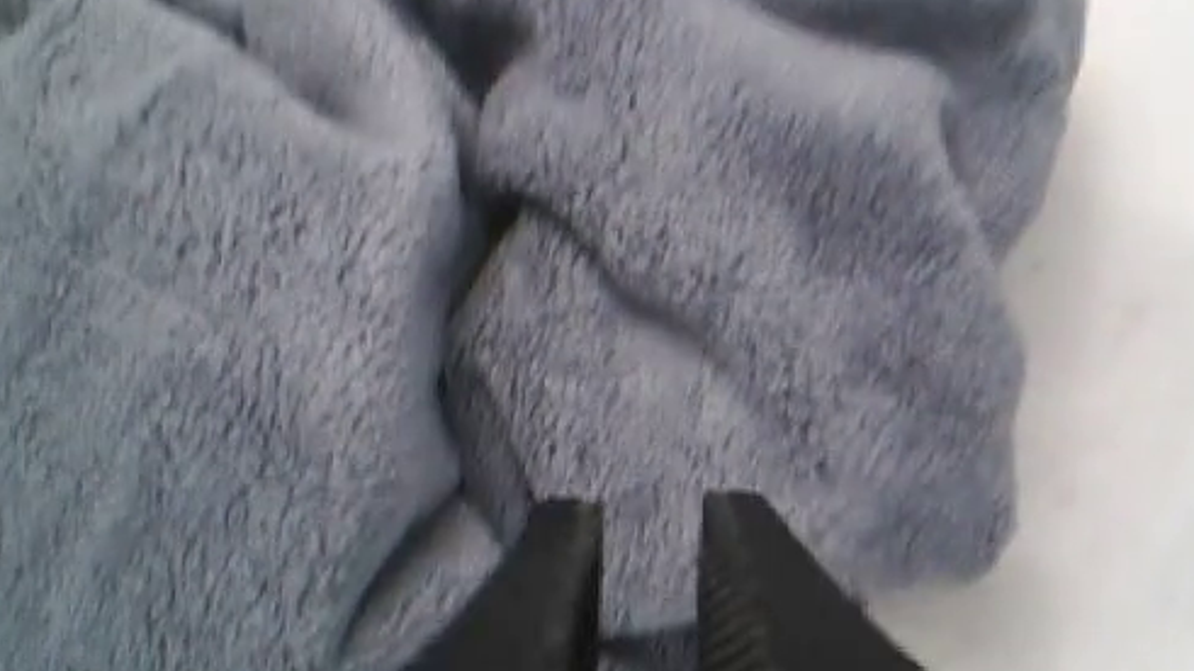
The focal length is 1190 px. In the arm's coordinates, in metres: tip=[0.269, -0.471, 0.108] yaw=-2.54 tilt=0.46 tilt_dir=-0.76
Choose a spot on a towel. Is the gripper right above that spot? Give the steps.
Towel: pixel (356, 190)
Spot straight below the gripper: (698, 550)
Gap right in the image ~ -0.053 m
Gap up in the image ~ 0.057 m
Image right, in the arm's axes = (cos(yaw), sin(yaw)) = (cos(-2.54), sin(-2.54)) = (-0.824, -0.566)
Image up, in the arm's axes = (-sin(yaw), cos(yaw)) = (0.566, -0.824)
Move = gap right * image right + gap up * image up = -0.053 * (-0.824, -0.566) + 0.057 * (0.566, -0.824) = (0.076, -0.017) m
Target = tip + move = (0.269, -0.471) + (0.076, -0.017) = (0.345, -0.488) m
Length of the move = sqrt(0.076**2 + (-0.017)**2) = 0.078 m
Lined up (within 0.02 m)? 0.078 >= 0.02, so no
